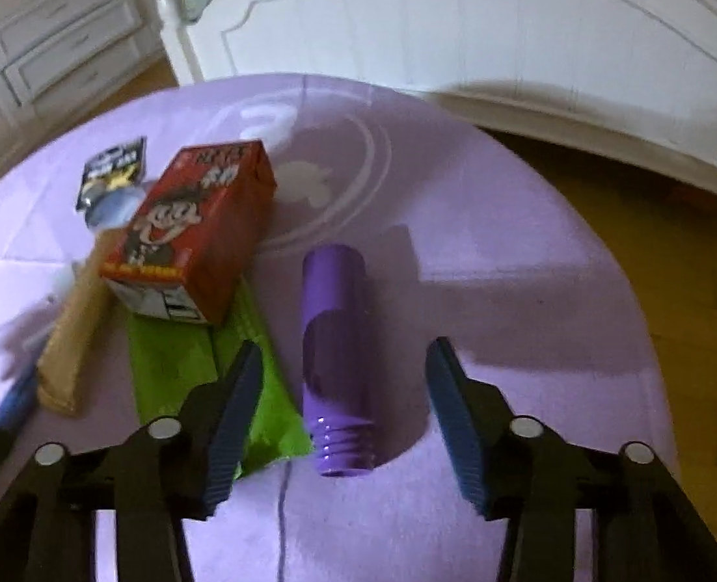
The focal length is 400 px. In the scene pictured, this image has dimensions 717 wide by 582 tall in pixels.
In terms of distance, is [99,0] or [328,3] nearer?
[328,3]

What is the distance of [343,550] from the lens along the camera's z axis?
0.105 m

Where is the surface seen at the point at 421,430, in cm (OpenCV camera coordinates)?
(2.0, 4.5, 12.3)

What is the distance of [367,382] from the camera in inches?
5.07

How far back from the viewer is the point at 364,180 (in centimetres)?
19.6

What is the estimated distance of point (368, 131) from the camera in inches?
8.60

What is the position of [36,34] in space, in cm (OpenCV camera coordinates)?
(-159.2, -122.8, 119.3)

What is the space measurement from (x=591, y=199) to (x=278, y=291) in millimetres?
1008

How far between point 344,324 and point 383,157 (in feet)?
0.355

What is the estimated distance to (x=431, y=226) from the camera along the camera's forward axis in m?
0.171

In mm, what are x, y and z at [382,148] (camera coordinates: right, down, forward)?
(14, -76, 208)

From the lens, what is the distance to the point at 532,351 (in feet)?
0.432

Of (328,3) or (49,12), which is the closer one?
(328,3)

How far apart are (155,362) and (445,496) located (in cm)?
11.8

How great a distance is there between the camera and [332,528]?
110 millimetres

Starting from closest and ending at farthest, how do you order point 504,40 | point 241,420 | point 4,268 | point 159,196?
point 241,420, point 159,196, point 4,268, point 504,40

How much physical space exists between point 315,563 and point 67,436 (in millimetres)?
116

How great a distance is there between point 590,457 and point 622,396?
0.211 ft

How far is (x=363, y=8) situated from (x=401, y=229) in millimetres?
843

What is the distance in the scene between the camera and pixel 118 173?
0.801 feet

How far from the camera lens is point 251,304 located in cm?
15.8

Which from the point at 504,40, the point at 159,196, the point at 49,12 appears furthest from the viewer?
the point at 49,12

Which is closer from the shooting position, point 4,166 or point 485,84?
point 485,84
